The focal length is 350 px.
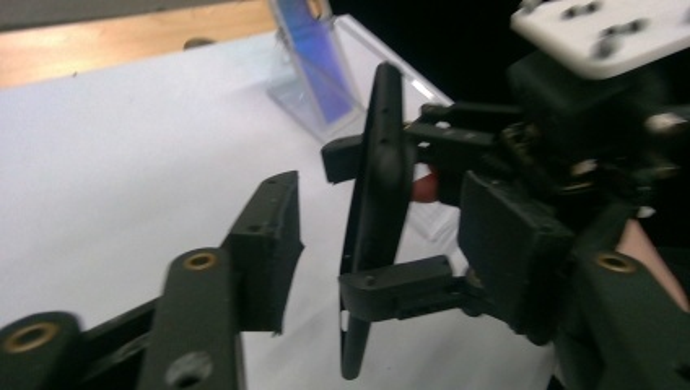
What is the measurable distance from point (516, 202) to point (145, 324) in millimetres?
87

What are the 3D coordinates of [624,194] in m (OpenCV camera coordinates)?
(0.107, 0.000, 0.135)

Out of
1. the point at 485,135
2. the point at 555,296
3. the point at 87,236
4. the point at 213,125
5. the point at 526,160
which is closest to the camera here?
the point at 555,296

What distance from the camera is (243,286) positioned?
8.0cm

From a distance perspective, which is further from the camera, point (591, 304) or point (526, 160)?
point (526, 160)

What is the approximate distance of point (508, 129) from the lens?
0.556 ft

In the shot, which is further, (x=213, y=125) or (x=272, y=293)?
(x=213, y=125)

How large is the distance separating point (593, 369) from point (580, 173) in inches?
3.83

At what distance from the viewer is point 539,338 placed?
85mm

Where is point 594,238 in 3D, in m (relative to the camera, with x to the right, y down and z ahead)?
(0.087, 0.015, 0.121)

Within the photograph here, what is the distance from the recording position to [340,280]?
12.7cm

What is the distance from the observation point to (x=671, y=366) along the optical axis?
0.154ft

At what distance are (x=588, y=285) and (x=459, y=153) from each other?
0.112 m

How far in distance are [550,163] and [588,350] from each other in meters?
0.099

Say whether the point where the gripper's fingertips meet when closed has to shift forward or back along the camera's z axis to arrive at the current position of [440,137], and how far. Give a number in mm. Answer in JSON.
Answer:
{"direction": "forward", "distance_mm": 61}

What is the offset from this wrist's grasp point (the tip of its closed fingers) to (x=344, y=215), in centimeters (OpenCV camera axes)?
(-1.1, 1.7, 22.8)

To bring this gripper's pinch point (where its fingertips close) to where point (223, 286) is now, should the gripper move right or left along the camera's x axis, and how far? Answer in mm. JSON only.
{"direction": "left", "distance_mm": 32}

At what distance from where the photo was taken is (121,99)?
0.331 m

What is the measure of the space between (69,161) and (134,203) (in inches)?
2.52

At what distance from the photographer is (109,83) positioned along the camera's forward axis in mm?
338

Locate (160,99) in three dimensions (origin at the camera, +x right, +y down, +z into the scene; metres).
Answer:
(-0.182, -0.094, 0.346)

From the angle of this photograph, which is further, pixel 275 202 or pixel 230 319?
pixel 275 202

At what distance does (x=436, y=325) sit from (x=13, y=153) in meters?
0.367

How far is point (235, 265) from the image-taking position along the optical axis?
79mm

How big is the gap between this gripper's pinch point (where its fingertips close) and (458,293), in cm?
4.7

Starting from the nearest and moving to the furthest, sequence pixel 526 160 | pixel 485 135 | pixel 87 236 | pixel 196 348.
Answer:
pixel 196 348
pixel 526 160
pixel 485 135
pixel 87 236

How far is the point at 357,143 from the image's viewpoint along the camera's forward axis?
18.9cm
